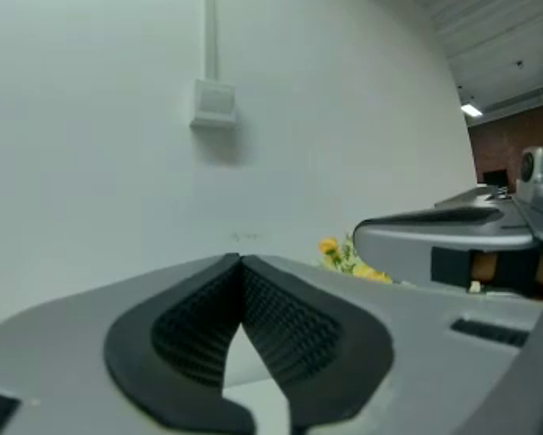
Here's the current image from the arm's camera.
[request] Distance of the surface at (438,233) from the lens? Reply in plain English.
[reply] It's roughly 11.1 cm from the lens.
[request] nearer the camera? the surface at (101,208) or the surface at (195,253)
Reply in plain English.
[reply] It looks like the surface at (101,208) is nearer.
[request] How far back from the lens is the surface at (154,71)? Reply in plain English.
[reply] The camera is 35.9 cm from the surface at (154,71).
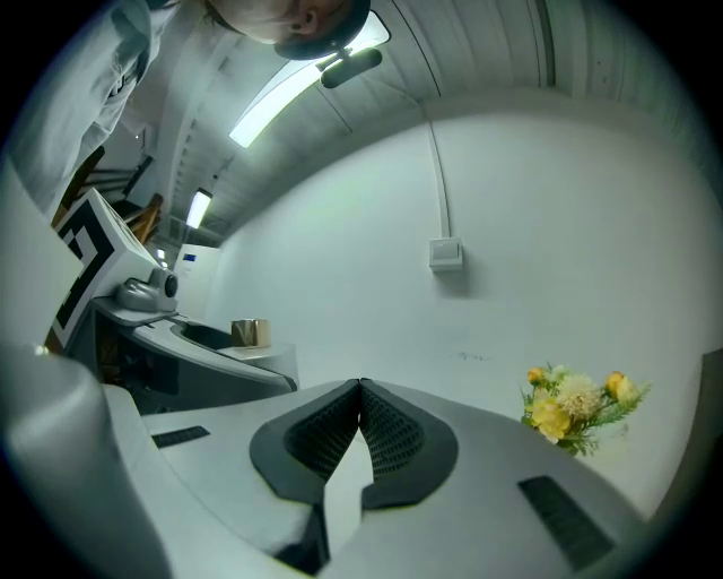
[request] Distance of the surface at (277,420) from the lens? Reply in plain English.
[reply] It's roughly 5.6 cm from the lens.
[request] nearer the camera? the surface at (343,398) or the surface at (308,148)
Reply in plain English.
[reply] It looks like the surface at (343,398) is nearer.
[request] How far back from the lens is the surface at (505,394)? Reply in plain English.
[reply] The camera is 28.8 cm from the surface at (505,394).
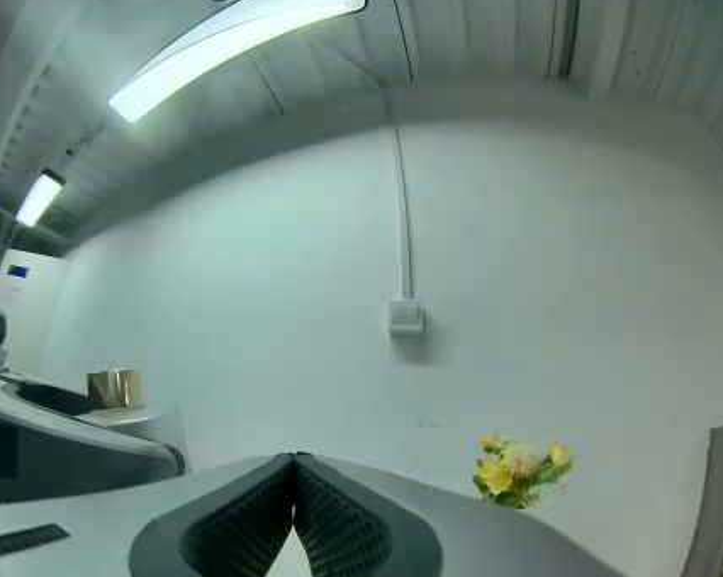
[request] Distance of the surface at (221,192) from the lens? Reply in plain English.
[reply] It's roughly 113.7 cm from the lens.
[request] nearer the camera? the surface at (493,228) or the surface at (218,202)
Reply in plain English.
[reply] It looks like the surface at (493,228) is nearer.
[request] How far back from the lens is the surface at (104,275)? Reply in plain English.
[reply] The camera is 119.1 cm from the surface at (104,275).
